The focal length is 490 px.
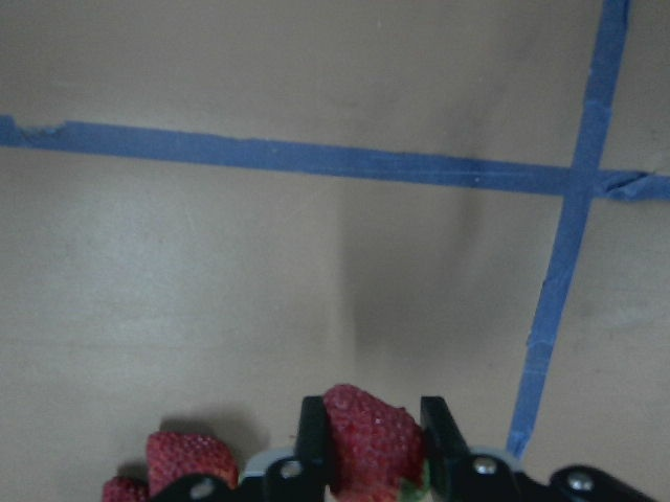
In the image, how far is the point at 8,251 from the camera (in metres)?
0.167

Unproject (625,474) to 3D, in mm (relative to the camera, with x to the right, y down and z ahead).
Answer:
(124, 95, 207)

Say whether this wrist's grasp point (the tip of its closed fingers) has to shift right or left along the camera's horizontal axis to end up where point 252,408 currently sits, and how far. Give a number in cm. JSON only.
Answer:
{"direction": "left", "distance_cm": 4.5}

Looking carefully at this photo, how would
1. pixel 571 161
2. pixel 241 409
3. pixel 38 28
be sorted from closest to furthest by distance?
pixel 38 28
pixel 571 161
pixel 241 409

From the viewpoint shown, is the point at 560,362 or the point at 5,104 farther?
the point at 560,362

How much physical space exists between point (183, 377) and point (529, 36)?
170mm

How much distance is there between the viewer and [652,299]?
185 millimetres

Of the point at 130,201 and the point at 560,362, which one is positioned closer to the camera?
the point at 130,201

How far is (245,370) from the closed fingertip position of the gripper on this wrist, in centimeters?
5.4

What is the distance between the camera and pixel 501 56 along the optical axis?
0.519 feet

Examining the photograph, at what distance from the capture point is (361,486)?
0.125 m

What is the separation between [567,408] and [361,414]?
10.8cm

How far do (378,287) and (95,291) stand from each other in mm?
101

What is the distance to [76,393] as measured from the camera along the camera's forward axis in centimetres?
18.4

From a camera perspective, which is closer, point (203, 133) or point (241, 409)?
point (203, 133)

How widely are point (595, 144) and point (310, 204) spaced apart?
10.1 centimetres

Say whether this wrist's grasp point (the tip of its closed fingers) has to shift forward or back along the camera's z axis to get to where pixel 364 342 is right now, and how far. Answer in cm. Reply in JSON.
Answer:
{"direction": "forward", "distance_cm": 2.4}

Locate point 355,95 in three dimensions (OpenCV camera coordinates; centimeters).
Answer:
(0.6, -5.2, 15.9)

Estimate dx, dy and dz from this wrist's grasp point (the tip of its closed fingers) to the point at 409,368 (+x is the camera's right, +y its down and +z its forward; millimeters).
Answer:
(16, -13, 28)

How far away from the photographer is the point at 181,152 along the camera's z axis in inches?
6.36

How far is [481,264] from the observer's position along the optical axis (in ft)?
0.583

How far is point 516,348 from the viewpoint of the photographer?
188 millimetres

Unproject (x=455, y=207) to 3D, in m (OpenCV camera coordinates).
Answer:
(0.042, -0.016, 0.171)

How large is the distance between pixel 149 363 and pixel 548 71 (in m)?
0.174

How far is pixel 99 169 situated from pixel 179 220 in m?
0.030

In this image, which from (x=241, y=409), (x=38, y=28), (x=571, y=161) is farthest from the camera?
(x=241, y=409)

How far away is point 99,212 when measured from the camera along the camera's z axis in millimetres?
166
